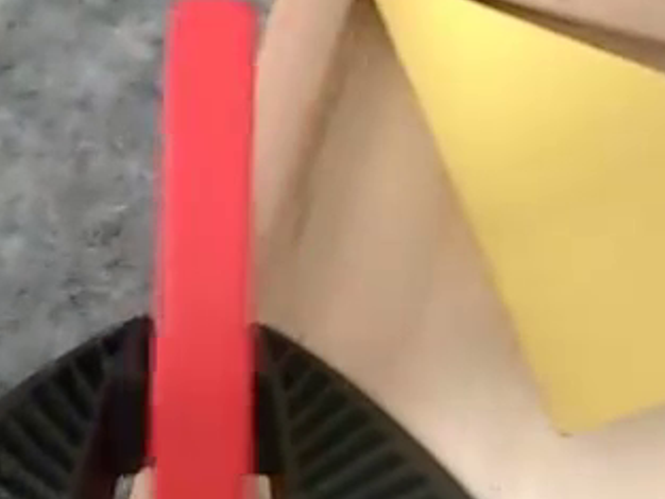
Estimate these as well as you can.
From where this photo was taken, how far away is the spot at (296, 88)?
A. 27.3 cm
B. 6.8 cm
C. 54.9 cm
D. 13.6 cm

D

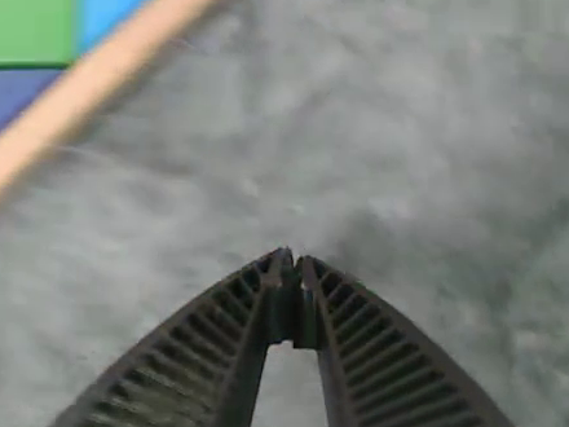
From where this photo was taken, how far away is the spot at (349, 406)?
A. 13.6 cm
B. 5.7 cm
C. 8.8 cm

C

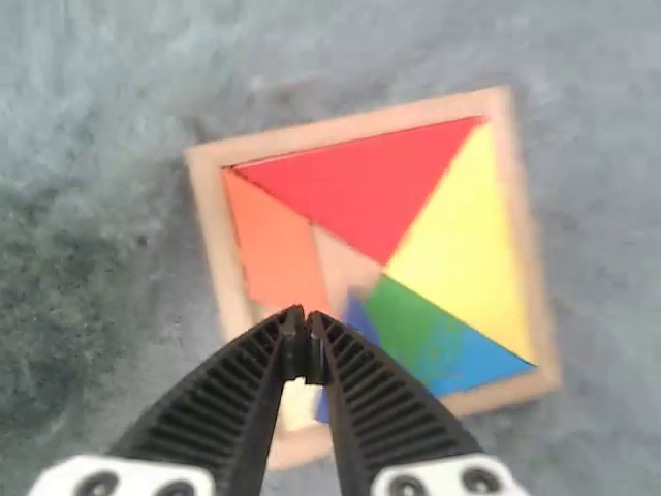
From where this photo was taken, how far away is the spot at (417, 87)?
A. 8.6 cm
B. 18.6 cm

B

